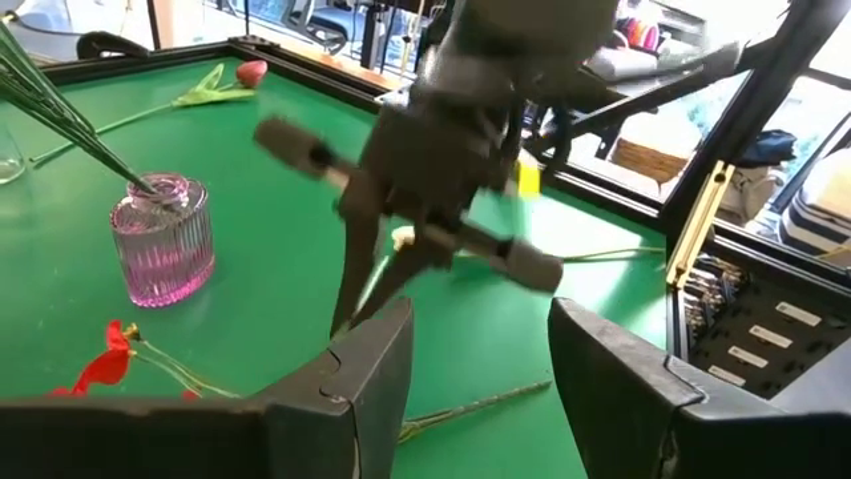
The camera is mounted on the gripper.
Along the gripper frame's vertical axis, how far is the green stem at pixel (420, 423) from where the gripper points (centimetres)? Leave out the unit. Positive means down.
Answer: 14.6
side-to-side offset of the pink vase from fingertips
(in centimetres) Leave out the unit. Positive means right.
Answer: -18.3
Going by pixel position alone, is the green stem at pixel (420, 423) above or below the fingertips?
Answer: below
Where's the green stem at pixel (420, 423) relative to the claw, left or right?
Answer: left
